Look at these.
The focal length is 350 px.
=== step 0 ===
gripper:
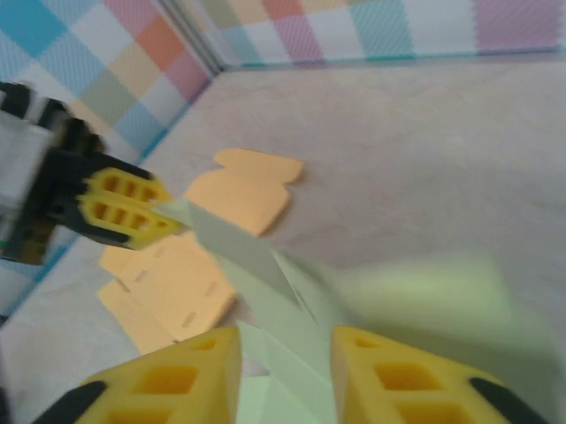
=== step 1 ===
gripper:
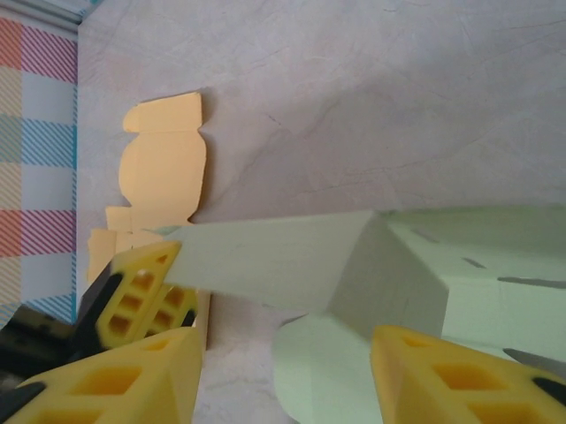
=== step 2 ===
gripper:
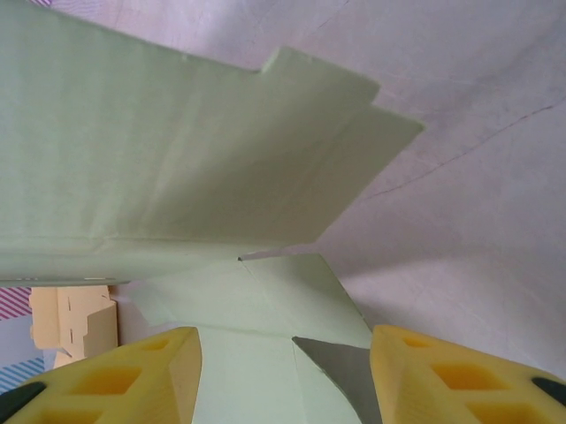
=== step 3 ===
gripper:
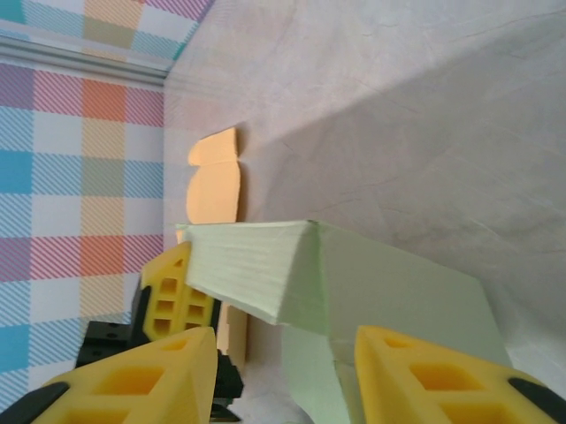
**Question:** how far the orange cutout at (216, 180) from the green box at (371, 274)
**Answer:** 38.2 cm

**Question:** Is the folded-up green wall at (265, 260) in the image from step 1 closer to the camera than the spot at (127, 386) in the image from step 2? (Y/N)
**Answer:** N

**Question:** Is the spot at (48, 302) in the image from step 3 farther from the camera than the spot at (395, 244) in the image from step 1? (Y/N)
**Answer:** Y

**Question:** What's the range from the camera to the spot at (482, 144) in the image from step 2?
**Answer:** 10.3 cm

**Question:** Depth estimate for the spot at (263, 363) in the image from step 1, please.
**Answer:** 31.5 cm

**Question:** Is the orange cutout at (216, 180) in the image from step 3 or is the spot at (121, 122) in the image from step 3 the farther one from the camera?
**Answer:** the spot at (121, 122) in the image from step 3

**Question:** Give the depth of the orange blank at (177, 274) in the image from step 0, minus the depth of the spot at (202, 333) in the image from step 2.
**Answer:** 25.5 cm

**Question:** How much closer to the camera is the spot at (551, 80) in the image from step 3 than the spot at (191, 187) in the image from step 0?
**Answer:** 43.5 cm

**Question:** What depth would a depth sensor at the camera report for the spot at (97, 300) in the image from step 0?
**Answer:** 54.3 cm

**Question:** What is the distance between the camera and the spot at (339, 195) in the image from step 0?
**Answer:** 41.8 cm

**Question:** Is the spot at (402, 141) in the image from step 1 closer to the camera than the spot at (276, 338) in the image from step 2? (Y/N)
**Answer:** N

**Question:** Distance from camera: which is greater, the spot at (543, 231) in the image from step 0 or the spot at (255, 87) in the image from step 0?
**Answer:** the spot at (255, 87) in the image from step 0

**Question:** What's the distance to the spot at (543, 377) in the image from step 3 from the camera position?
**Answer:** 15.3 cm

